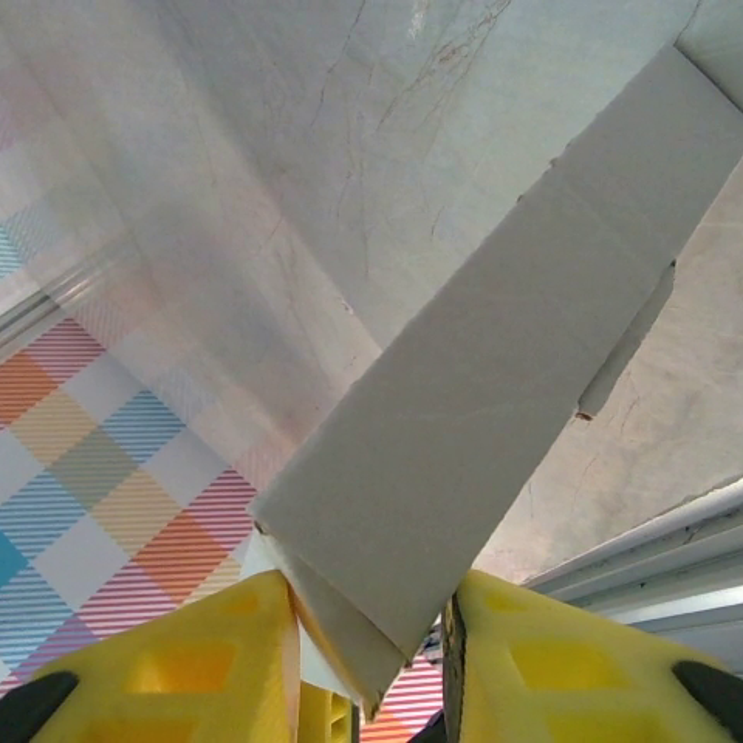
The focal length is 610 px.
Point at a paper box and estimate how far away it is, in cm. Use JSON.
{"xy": [387, 503], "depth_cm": 8.3}
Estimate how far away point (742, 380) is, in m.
0.171
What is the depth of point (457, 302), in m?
0.094
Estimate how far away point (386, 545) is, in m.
0.081
